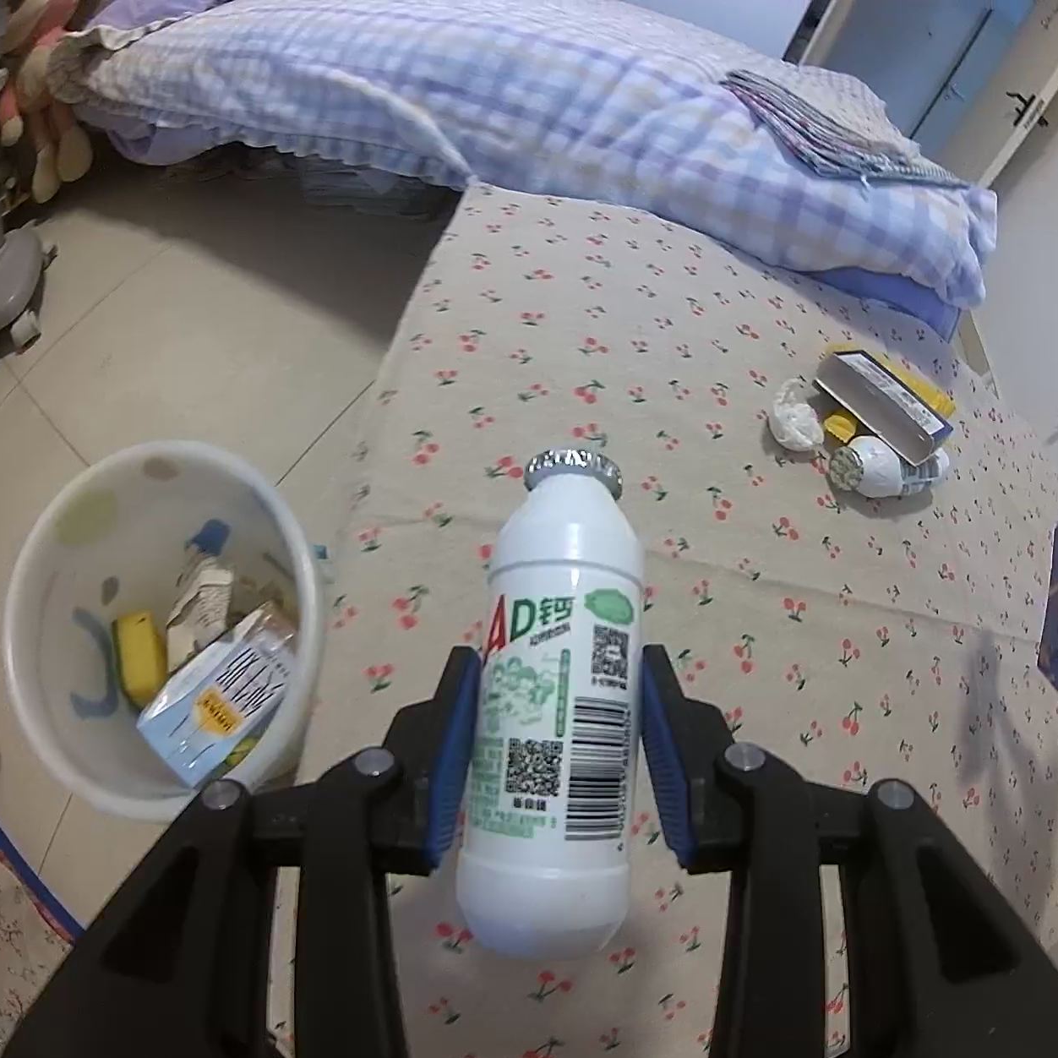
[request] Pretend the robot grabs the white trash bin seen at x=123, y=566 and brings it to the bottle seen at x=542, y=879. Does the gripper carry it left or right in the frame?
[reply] Right
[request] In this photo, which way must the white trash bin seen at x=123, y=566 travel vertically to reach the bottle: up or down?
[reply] Down
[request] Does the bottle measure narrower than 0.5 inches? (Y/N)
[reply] N
